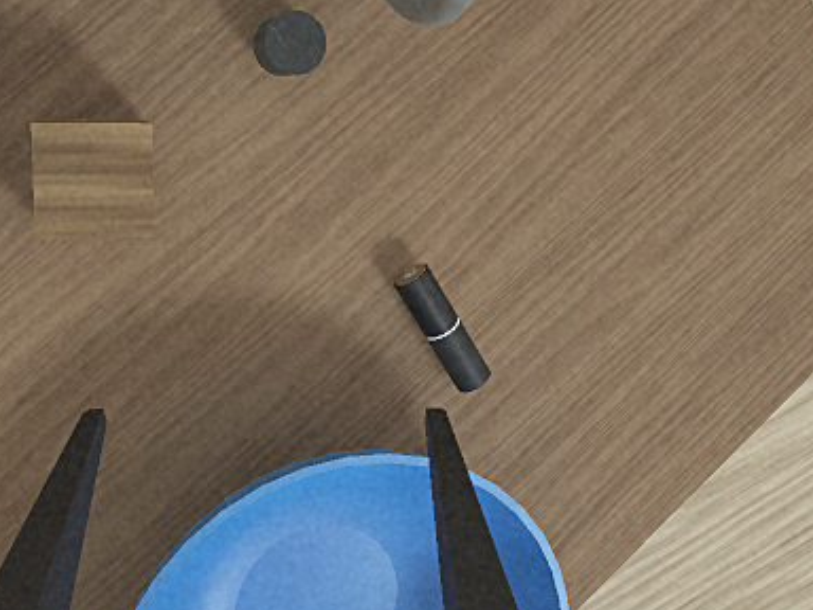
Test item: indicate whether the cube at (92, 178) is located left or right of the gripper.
I'd say left.

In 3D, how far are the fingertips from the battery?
The battery is 0.164 meters away.

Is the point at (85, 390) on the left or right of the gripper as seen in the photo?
Easy: left.

